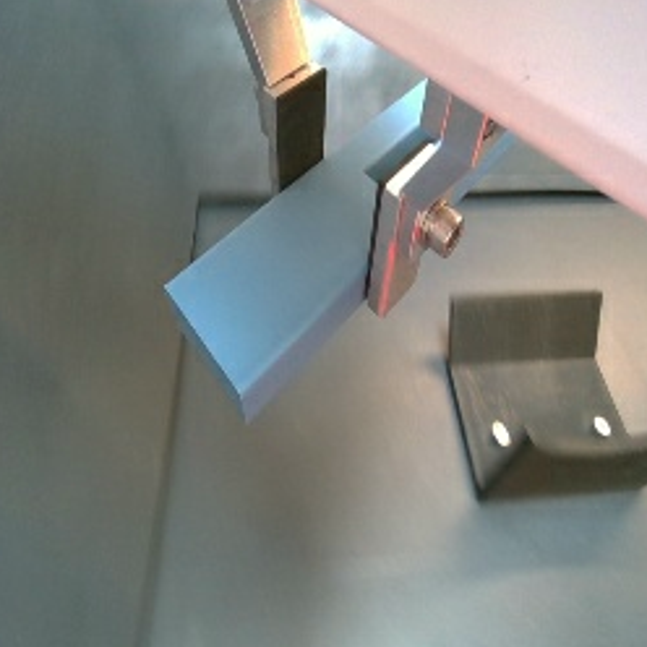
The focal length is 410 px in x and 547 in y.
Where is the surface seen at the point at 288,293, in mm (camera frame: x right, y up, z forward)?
(-11, 7, 129)

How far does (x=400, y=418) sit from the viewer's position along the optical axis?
29.8 centimetres

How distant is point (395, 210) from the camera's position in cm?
11.0

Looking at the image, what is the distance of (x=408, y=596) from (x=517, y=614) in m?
0.066

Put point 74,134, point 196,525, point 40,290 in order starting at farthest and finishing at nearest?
point 74,134, point 196,525, point 40,290

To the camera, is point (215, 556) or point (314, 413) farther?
point (314, 413)

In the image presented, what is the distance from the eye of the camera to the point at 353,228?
143 millimetres

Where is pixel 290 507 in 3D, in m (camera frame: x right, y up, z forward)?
(-0.021, -0.090, 0.264)

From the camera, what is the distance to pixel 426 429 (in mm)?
296

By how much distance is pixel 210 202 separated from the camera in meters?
0.386

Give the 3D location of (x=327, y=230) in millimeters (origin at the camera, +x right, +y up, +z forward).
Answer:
(1, 24, 142)

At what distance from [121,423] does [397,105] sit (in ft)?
0.682

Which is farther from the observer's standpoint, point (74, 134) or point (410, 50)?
point (74, 134)

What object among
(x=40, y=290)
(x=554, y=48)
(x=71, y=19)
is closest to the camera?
(x=554, y=48)

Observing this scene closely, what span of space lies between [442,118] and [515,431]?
235 millimetres

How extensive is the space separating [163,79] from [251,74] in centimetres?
8.0

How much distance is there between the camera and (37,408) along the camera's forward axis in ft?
0.689

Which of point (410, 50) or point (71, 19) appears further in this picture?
point (71, 19)

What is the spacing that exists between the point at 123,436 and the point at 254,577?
102 mm

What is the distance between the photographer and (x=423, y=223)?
0.115m

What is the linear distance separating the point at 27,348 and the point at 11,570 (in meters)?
0.083

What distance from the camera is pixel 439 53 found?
0.067 meters

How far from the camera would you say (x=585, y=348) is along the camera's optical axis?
322mm
